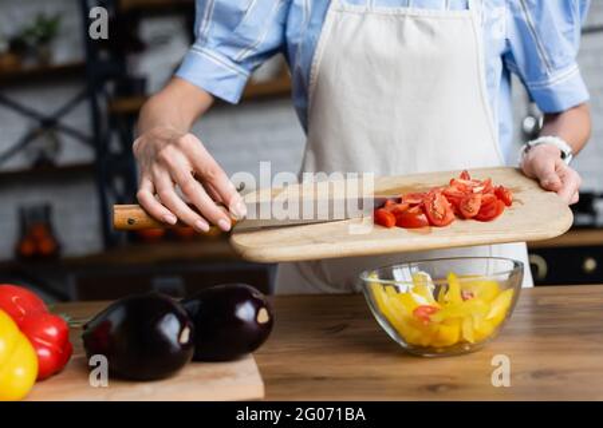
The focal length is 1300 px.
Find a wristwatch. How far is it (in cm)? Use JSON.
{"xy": [552, 142], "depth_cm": 176.1}
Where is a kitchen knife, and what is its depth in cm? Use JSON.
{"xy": [263, 214], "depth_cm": 153.0}
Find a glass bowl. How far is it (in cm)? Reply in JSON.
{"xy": [444, 301], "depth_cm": 139.7}
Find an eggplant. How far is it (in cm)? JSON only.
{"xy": [141, 337], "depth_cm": 128.2}
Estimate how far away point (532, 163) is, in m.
1.694
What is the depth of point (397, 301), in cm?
139.1
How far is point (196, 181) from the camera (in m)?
1.545
